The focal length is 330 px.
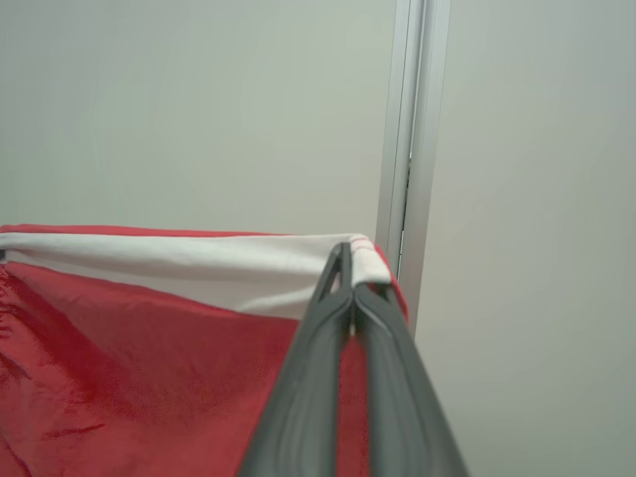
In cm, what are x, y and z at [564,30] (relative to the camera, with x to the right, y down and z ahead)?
(29.2, -24.9, 34.1)

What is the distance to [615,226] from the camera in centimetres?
32.8

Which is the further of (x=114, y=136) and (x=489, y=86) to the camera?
(x=114, y=136)

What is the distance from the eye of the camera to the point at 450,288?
412 millimetres

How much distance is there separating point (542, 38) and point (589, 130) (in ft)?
0.417

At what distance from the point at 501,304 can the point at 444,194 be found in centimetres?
15.9

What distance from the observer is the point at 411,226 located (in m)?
0.432

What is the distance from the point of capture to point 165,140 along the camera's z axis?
1.965 ft

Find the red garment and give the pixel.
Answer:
(134, 371)

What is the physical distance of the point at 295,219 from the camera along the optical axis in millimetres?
504

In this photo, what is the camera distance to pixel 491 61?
1.242 feet

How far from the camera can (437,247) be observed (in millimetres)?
417

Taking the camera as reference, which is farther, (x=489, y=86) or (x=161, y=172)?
(x=161, y=172)

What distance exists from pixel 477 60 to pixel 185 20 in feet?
1.595

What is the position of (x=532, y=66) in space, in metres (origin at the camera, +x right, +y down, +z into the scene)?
(0.260, -0.211, 0.359)

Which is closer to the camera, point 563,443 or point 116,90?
point 563,443

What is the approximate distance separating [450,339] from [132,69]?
711mm

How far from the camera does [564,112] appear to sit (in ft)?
1.136
